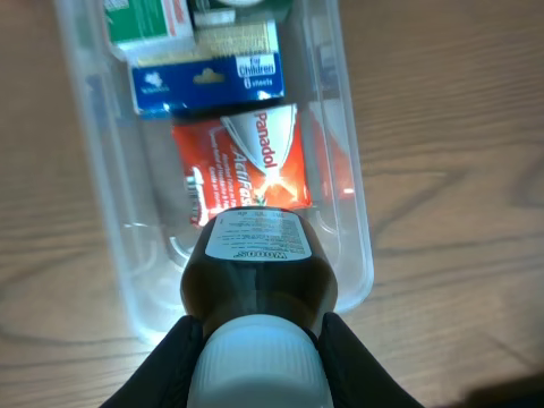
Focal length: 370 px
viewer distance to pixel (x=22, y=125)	25.2 cm.
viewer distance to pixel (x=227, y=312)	8.6 cm.
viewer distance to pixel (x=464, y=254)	31.7 cm.
